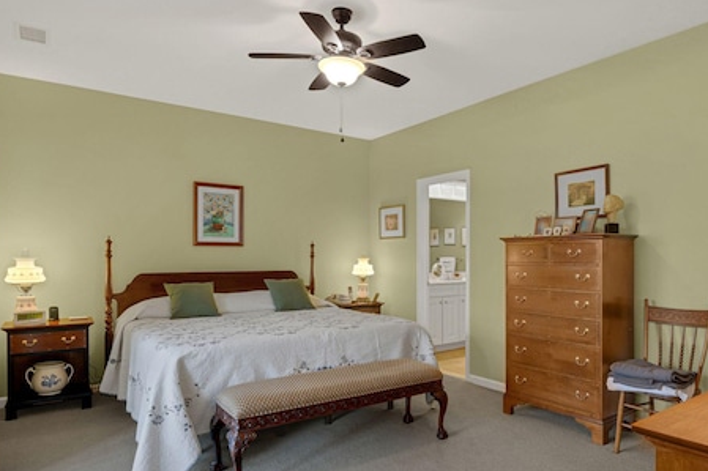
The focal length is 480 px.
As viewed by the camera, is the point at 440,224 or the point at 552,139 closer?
the point at 552,139

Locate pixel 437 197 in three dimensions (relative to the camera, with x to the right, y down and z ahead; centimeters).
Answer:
(125, -55, 705)

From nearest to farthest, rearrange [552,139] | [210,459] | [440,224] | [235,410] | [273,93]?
[235,410] → [210,459] → [552,139] → [273,93] → [440,224]

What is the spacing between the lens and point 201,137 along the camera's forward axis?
551 cm

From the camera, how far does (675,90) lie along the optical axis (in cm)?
327

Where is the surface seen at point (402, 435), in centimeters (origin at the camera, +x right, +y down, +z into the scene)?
(36, 146, 345)

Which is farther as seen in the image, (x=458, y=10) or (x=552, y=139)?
(x=552, y=139)

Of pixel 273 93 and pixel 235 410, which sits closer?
pixel 235 410

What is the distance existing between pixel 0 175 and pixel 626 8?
5.15 metres

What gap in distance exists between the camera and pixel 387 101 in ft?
16.3

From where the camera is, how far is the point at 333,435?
11.5ft

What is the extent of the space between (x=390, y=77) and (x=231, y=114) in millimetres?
2730

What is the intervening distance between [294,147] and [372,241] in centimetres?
157

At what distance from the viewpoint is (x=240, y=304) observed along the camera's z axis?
500cm

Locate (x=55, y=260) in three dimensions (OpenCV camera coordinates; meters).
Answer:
(-2.69, 0.24, 4.80)

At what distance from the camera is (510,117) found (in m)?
4.55

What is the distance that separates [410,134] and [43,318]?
4091 millimetres

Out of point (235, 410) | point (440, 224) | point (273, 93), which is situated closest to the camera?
point (235, 410)

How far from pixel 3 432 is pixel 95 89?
10.0ft

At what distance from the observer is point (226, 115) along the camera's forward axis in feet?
18.6

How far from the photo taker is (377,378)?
10.4 feet

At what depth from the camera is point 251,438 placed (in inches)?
107

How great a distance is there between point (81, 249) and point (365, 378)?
327cm
